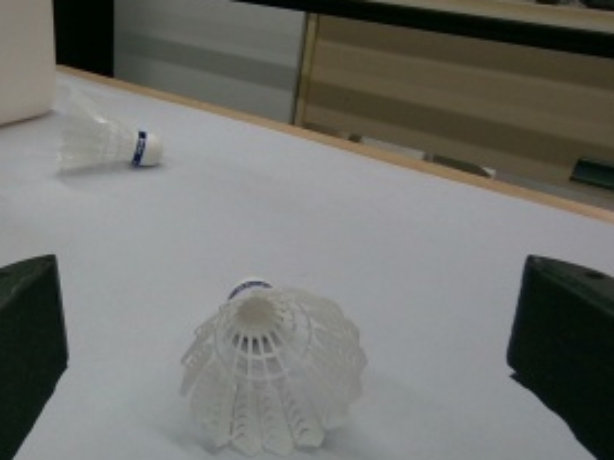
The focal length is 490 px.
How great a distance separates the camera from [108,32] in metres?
1.430

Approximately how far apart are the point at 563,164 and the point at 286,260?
1285mm

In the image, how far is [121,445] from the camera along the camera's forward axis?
0.523 ft

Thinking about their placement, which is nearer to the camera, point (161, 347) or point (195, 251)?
point (161, 347)

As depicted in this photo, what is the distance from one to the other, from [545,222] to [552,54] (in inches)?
42.31

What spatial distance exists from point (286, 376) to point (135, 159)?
235 millimetres

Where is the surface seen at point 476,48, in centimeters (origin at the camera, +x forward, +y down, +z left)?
(134.7, -47.6, -43.7)

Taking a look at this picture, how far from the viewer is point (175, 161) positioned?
393mm

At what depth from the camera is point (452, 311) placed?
0.265 meters

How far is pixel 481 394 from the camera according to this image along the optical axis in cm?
21.4

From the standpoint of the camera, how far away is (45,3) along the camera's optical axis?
398 mm

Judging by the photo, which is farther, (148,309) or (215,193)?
(215,193)

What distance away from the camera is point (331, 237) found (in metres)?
0.317

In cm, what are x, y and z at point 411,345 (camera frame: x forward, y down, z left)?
(23.5, 5.4, -4.8)

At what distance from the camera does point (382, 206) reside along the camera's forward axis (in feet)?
1.227

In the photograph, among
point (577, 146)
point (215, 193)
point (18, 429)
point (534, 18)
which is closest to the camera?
point (18, 429)

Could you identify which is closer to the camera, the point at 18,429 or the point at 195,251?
the point at 18,429

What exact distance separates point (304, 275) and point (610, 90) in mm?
1274

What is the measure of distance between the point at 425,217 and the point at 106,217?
0.732 feet

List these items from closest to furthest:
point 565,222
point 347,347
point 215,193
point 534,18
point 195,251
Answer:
point 347,347 → point 195,251 → point 215,193 → point 565,222 → point 534,18

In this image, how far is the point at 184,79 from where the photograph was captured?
167.9 cm

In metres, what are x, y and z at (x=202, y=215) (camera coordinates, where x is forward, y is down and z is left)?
(0.319, -0.010, 0.070)

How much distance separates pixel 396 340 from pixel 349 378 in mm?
67
